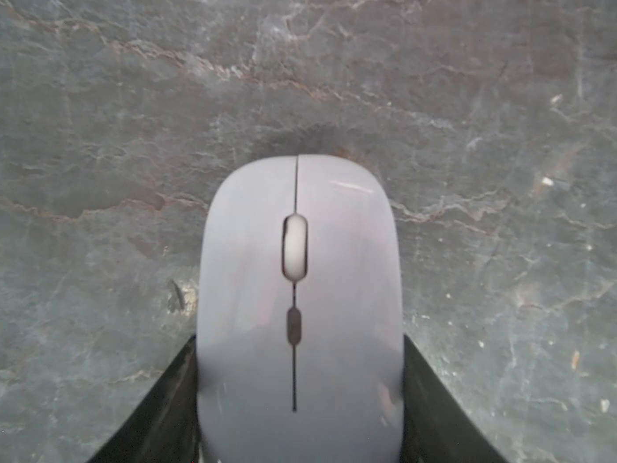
How far is the pale wireless mouse from the tool's pointing line, up or down, in the wrist camera image? Measure in centimetres. A rough figure will do. up 2 cm
